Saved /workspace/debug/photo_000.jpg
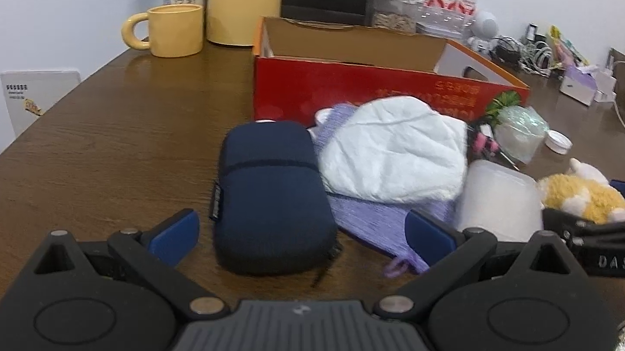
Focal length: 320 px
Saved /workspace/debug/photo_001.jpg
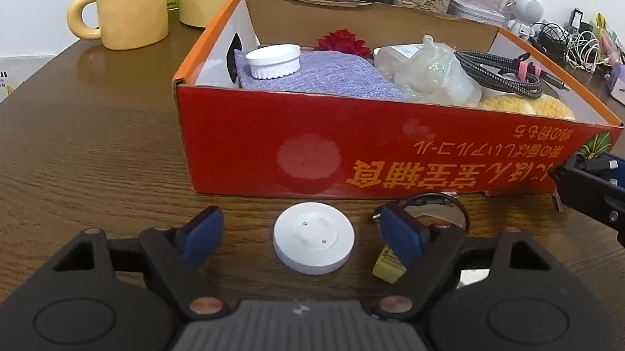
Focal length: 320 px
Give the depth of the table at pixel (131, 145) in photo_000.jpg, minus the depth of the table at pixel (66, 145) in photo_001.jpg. 0.066 metres
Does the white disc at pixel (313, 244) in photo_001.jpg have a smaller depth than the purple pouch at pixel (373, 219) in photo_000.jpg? yes
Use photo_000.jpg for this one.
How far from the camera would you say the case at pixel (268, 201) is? approx. 0.185 metres
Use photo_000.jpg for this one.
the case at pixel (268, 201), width approx. 0.071 metres
